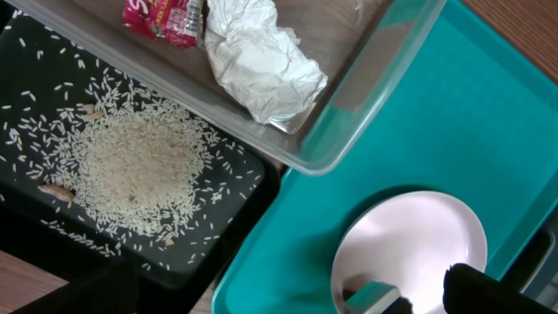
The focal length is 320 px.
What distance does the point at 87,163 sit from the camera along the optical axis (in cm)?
29.7

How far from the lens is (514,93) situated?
1.124 ft

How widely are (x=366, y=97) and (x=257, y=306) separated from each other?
25.8 cm

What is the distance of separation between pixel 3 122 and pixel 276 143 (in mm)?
236

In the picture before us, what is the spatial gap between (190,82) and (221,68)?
3.6cm

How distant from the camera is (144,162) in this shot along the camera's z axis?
30.3cm

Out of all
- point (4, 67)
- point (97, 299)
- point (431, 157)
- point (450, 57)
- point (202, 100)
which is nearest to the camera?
point (97, 299)

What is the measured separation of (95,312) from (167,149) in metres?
0.238

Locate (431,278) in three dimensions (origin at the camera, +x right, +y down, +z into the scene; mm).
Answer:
(186, 148, 379)

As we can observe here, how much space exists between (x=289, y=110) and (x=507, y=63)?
24.6 centimetres

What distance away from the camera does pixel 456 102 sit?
335mm

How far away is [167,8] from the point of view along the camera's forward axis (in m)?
0.265

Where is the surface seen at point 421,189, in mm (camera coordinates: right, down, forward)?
(160, 37, 351)

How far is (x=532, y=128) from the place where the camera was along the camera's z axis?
1.163 ft

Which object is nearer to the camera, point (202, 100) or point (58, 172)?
point (202, 100)

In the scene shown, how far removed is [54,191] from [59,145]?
0.146 ft

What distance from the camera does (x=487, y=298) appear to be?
73mm

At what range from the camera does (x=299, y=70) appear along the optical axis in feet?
0.856

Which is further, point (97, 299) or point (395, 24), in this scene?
point (395, 24)

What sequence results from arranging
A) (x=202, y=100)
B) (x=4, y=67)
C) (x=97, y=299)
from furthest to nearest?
(x=4, y=67) → (x=202, y=100) → (x=97, y=299)

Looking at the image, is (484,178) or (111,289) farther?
(484,178)

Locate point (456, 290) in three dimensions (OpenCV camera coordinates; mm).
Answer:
(50, 37, 86)

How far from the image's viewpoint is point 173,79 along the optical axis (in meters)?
0.255
